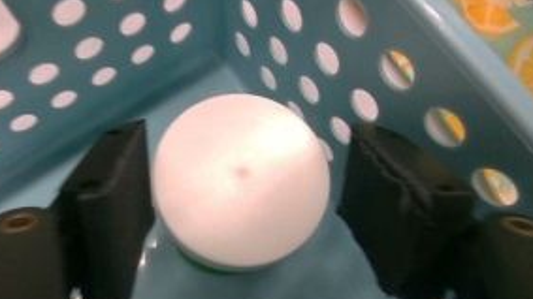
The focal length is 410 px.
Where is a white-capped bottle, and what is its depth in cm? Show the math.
Pixel: (242, 192)
Endpoints: (153, 181), (328, 181)
Size in pixels = 328 - 153 = 175 px
Real size ≈ 3.9 cm
Distance = focal length × real size / size in pixels = 410 × 3.9 / 175 = 9.1 cm
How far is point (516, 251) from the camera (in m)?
0.061
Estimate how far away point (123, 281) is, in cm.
7.8
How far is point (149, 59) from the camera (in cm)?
13.7
